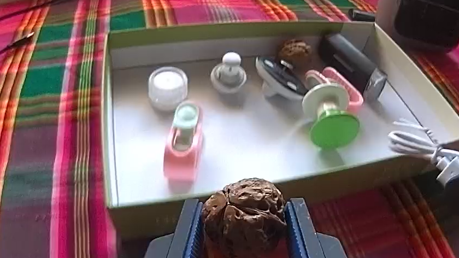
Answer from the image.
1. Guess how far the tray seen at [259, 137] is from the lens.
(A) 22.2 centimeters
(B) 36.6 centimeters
(A) 22.2 centimeters
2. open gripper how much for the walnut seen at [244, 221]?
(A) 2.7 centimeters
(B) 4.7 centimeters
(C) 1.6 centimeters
(A) 2.7 centimeters
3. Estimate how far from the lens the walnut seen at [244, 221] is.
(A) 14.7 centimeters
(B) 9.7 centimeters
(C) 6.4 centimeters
(B) 9.7 centimeters
